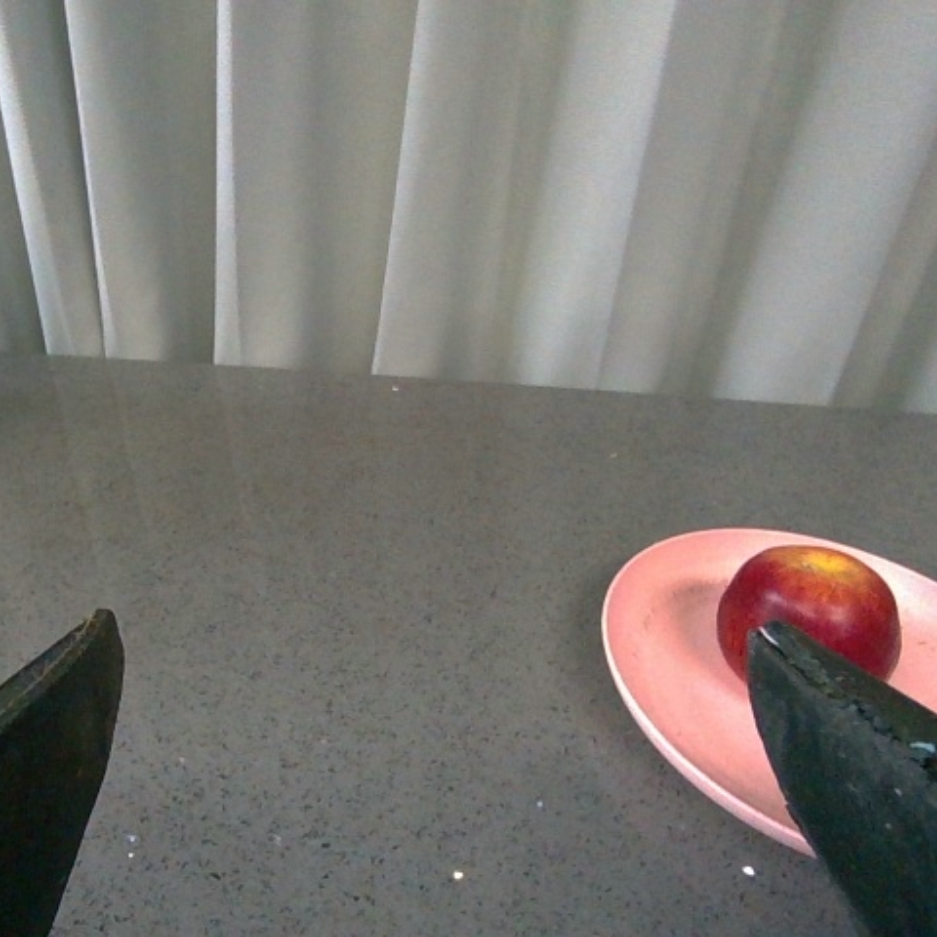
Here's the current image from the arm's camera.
- Up or down in the image to point at the plate seen at x=684, y=697?
= down
- How far do I shift left or right to line up with the apple seen at x=818, y=590 in m? Leave out the unit. Use signs: + is right.
= 0.211
- Can you tell how far the plate seen at x=684, y=697 is from the camera in m? Leave out the unit.
= 0.399
- Please say if the plate seen at x=684, y=697 is on the left or right of the tool.
= right
- Would the apple seen at x=818, y=590 remain out ahead of the end effector after it moves 0.37 m forward? Return a boolean.
= false
